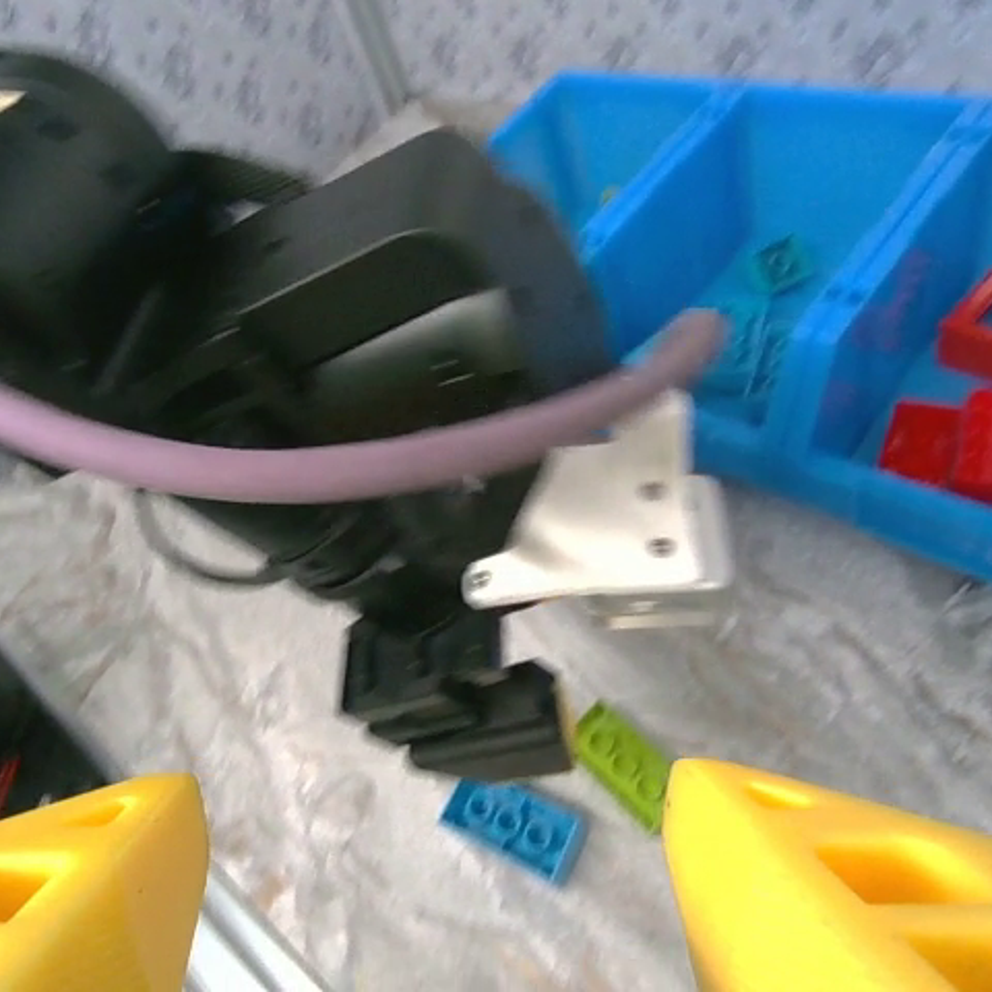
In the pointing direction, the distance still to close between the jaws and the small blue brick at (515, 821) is 21.5cm.
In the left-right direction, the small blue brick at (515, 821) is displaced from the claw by 4.4cm right.
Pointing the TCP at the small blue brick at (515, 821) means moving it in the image down.
